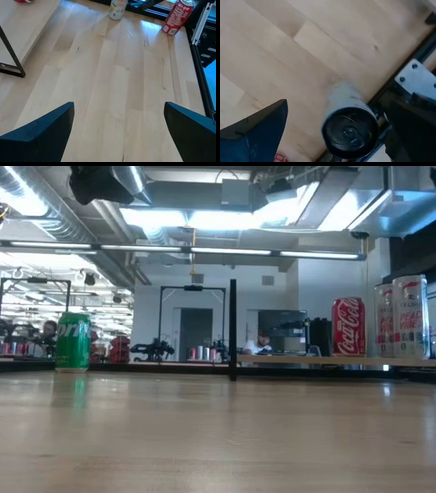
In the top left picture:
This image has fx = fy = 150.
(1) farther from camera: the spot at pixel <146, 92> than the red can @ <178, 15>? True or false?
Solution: false
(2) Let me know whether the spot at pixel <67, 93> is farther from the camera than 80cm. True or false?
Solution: false
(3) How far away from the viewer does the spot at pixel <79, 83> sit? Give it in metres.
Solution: Estimated at 0.383m.
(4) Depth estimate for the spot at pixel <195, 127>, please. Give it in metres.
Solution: Around 0.074m.
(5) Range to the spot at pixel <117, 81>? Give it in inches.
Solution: Looks like 16.1in.
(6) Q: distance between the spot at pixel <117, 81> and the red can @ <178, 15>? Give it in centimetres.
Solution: It comes to 32.3cm.
